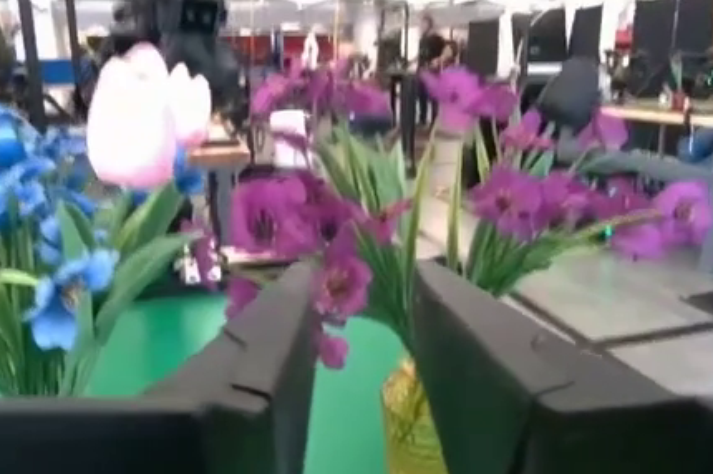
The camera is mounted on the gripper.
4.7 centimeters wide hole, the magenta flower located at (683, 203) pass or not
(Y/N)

Y

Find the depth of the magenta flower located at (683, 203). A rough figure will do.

That's 24 centimeters.

